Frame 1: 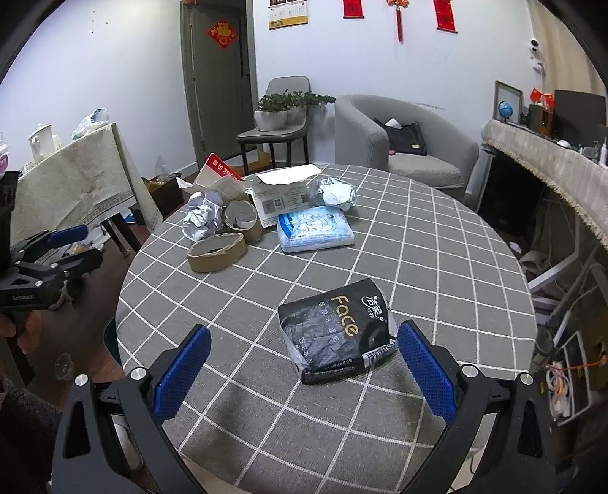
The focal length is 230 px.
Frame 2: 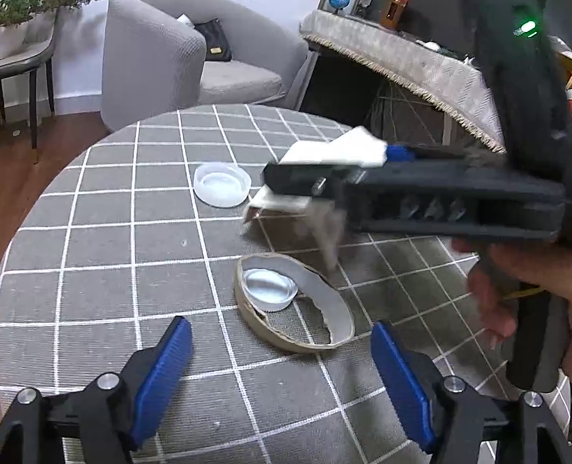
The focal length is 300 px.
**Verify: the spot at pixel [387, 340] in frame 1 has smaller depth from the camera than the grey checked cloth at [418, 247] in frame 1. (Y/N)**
Y

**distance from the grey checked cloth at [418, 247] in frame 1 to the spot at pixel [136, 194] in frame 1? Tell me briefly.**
The distance is about 78.1 cm.

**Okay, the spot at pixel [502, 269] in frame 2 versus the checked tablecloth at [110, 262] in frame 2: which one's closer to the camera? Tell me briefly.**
That would be the spot at pixel [502, 269] in frame 2.

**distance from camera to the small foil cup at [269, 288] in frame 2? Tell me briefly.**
The depth is 15.5 cm.

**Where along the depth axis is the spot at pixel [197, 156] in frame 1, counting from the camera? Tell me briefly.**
Roughly 218.5 cm.

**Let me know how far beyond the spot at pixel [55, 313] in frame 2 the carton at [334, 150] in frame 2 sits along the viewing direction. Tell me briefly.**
Looks like 6.6 cm.

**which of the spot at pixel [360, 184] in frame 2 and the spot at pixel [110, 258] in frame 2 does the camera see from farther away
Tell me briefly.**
The spot at pixel [110, 258] in frame 2 lies farther out.

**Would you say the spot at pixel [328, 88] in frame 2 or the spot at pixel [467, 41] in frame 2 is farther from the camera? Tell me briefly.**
The spot at pixel [328, 88] in frame 2 is deeper.

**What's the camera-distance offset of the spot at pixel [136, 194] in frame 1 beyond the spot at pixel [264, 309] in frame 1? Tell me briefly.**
The spot at pixel [136, 194] in frame 1 is 41.5 cm farther back.

